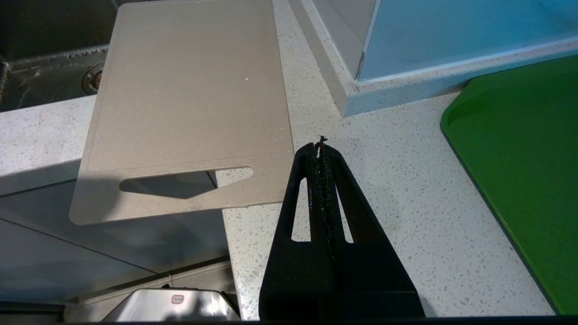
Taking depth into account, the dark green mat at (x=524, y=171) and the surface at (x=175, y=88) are 46.1 cm apart.
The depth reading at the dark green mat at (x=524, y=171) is 34.9 cm.
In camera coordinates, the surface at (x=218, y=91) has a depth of 39.8 cm.
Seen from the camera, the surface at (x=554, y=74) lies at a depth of 38.5 cm.
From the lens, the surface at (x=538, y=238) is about 30.9 cm away.
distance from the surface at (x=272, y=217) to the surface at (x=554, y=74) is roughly 42.1 cm
